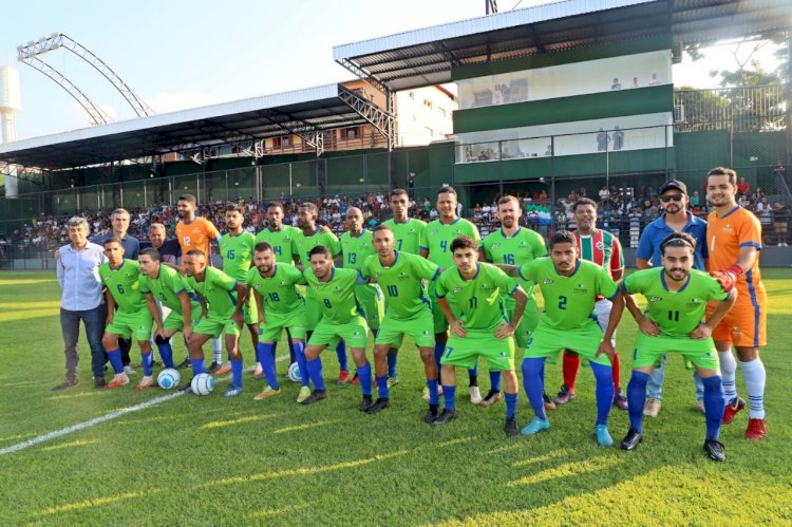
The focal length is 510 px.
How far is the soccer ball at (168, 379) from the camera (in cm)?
580.5
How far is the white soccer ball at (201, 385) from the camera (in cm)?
553.9
